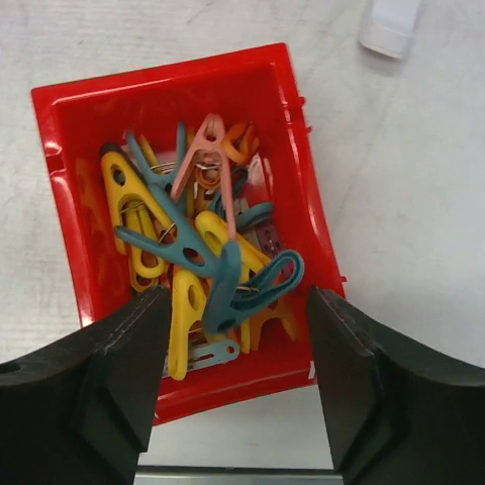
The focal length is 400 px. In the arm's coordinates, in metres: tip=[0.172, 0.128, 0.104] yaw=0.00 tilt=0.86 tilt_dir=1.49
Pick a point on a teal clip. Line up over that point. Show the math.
Teal clip: at (188, 241)
Where the gripper would land: (225, 279)
Offset right in the image ≈ -0.018 m
Offset up in the image ≈ 0.018 m
Image right, in the arm's axes = (cos(yaw), sin(yaw)) = (cos(0.00), sin(0.00)) = (1.000, 0.000)
Image up, in the arm's axes = (-sin(yaw), cos(yaw)) = (0.000, 1.000)
Move = offset right × image right + offset up × image up = -0.018 × (1.000, 0.000) + 0.018 × (0.000, 1.000) = (-0.018, 0.018) m
Target = tip + move = (0.172, 0.128) + (-0.018, 0.018) = (0.154, 0.146) m
Distance to move = √((-0.018)² + 0.018²) = 0.025 m
Lined up before the move (within 0.02 m)? 0.025 ≥ 0.02, so no
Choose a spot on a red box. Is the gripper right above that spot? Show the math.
Red box: at (245, 85)
Where the gripper would land: (225, 279)
Offset right in the image ≈ 0.010 m
Offset up in the image ≈ 0.095 m
Image right, in the arm's axes = (cos(yaw), sin(yaw)) = (cos(0.00), sin(0.00)) = (1.000, 0.000)
Image up, in the arm's axes = (-sin(yaw), cos(yaw)) = (0.000, 1.000)
Move = offset right × image right + offset up × image up = 0.010 × (1.000, 0.000) + 0.095 × (0.000, 1.000) = (0.010, 0.095) m
Target = tip + move = (0.172, 0.128) + (0.010, 0.095) = (0.182, 0.223) m
Distance to move = √(0.010² + 0.095²) = 0.096 m
Lined up (within 0.02 m)? 0.096 ≥ 0.02, so no
